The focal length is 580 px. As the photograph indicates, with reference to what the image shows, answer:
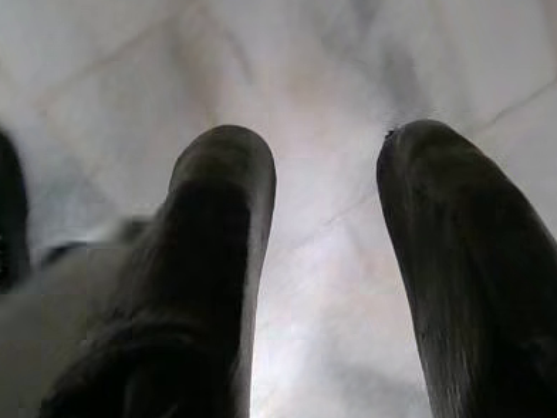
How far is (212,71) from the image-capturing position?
60.3 centimetres

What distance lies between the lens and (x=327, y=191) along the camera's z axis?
628 mm

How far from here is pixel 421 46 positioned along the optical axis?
62.2cm

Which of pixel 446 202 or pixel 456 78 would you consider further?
pixel 456 78

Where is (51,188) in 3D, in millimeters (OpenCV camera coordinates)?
(-235, -21, 603)

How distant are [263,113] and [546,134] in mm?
332

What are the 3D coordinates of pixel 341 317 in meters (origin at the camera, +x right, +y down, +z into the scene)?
(0.072, 0.124, 0.644)

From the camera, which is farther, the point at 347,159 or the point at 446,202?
the point at 347,159

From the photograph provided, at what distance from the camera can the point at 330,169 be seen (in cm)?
62.6

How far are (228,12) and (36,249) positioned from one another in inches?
12.57

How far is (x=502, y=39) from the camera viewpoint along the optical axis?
63.3 cm

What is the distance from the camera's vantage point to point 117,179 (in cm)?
60.7

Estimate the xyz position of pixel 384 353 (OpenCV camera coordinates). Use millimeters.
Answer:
(123, 168, 653)

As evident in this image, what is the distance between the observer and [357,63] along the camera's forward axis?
61.6 cm

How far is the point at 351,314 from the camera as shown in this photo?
645 millimetres

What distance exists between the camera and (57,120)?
1.955ft

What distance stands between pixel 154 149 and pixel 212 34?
135mm

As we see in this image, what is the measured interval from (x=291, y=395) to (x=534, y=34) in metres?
0.500

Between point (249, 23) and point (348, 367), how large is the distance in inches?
15.63

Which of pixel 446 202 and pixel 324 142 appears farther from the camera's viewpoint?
pixel 324 142

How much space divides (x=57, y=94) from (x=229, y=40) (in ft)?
0.603
